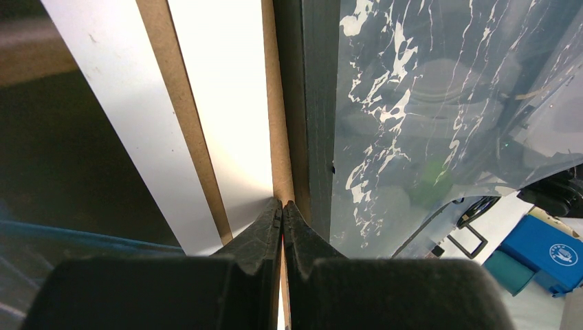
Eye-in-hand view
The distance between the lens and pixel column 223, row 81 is 8.8cm.
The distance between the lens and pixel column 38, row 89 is 6.2cm.
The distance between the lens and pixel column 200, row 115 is 9.0cm.
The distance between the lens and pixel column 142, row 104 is 7.7cm.
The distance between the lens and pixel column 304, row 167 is 13.0cm.
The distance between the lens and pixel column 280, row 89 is 10.4cm.
